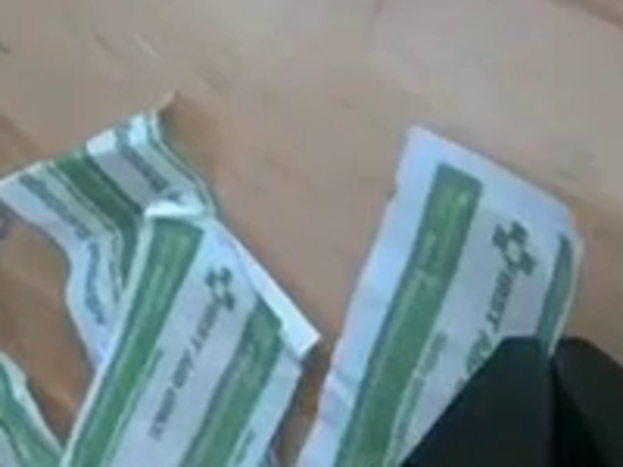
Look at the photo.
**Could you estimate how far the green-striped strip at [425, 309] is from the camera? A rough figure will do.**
about 5 inches

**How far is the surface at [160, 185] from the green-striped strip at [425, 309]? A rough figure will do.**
about 2 inches

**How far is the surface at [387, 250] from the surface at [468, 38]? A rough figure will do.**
about 1 inch

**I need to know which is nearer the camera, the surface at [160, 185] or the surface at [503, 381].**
the surface at [503, 381]

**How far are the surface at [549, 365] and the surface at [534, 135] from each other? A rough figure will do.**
about 1 inch

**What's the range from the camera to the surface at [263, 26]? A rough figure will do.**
about 5 inches

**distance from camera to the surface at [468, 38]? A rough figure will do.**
about 4 inches

